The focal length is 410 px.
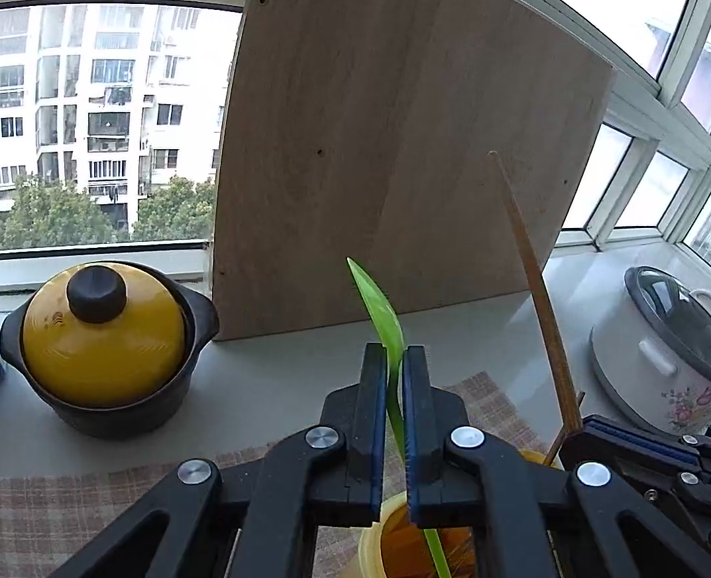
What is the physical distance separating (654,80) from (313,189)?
0.893 meters

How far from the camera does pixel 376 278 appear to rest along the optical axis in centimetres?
47.8

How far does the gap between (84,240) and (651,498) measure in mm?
536

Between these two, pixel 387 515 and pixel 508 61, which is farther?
pixel 508 61

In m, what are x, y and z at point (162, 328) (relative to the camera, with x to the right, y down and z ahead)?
(-0.153, 0.033, 0.297)

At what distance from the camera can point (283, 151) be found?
13.12 inches

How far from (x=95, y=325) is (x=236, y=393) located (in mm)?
158

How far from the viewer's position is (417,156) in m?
0.402

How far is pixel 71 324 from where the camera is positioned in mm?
252

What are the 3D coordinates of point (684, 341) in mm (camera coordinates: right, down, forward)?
(429, 81, 406)

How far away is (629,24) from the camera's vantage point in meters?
0.549

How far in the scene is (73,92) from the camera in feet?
0.984

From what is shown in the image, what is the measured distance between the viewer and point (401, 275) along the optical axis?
1.629 feet

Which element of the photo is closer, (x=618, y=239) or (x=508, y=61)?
(x=508, y=61)

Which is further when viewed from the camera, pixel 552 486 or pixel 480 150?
pixel 480 150

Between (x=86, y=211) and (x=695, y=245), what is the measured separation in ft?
6.300

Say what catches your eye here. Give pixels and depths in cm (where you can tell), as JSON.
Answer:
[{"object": "green plastic spoon", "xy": [383, 309], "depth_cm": 13.3}, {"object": "yellow-lidded black pot", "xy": [105, 346], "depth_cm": 25.7}, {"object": "leaning wooden board", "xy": [403, 154], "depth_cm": 39.3}, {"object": "checked mat", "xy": [25, 525]}, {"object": "white rice cooker", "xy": [674, 359], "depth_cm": 38.4}]

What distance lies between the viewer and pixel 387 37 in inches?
12.15
